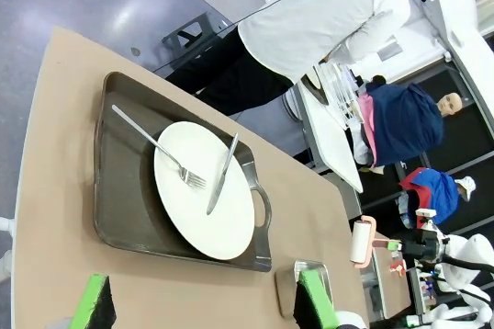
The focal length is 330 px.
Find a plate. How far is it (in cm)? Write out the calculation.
Position in the image: (221, 234)
Opposite edges: (173, 124), (235, 257)
Span in pixels = √((235 − 173)² + (257 − 124)²) = 147 px
Real span ≈ 25.1 cm
Depth = focal length × real span / span in pixels = 330 × 25.1 / 147 = 56.3 cm
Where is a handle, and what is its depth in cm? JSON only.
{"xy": [121, 114], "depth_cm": 48.0}
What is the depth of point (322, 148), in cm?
134.6
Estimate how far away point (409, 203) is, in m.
2.634
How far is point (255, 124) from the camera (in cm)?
307.7
